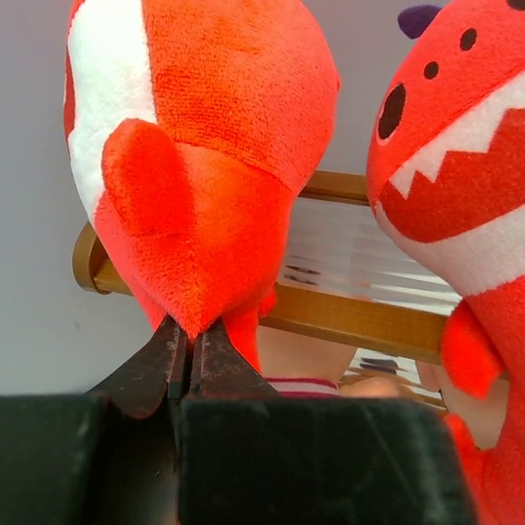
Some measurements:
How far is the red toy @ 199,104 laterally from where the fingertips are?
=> 2 millimeters right.
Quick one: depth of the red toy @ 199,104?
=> 126 millimeters.
